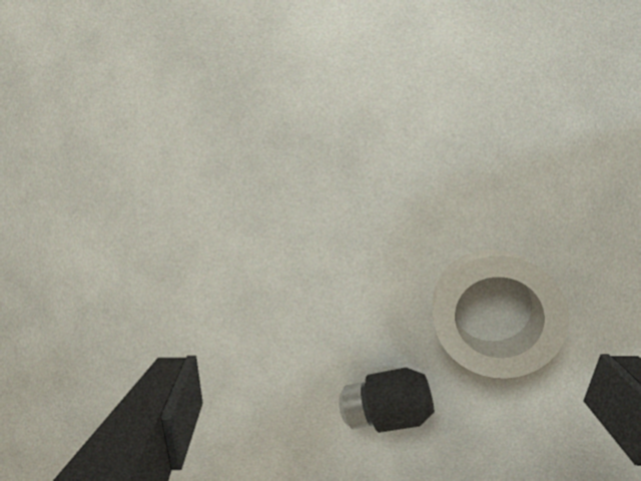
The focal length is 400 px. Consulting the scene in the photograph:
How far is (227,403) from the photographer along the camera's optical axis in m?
0.210

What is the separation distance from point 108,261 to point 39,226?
0.162 ft

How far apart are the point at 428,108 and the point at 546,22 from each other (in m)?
0.053

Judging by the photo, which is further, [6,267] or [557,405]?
[6,267]

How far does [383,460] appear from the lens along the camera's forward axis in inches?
7.56

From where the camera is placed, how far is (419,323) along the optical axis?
18.1cm

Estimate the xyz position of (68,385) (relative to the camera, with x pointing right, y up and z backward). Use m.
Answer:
(-0.149, -0.085, -0.237)

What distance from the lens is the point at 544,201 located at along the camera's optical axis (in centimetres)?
16.3

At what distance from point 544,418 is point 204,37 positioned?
23.1cm

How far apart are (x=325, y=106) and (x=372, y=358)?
118 mm

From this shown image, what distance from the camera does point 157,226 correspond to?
8.25 inches

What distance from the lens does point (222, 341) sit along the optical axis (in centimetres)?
20.7

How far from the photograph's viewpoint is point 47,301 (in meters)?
0.234

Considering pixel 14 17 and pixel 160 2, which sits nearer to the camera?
pixel 160 2

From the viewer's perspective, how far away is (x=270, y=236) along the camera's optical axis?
0.637ft

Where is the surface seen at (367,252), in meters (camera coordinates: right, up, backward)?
(0.021, -0.005, -0.183)

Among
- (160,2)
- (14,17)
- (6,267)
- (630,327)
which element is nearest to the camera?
(630,327)

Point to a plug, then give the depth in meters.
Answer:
(388, 401), 0.164 meters
